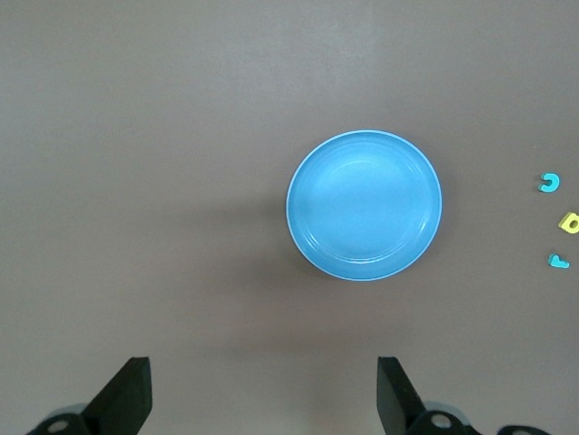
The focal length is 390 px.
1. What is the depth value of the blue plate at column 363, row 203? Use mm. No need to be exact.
About 508 mm.
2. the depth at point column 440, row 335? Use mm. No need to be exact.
About 555 mm.
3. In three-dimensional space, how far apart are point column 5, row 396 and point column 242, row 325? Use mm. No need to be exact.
About 409 mm.
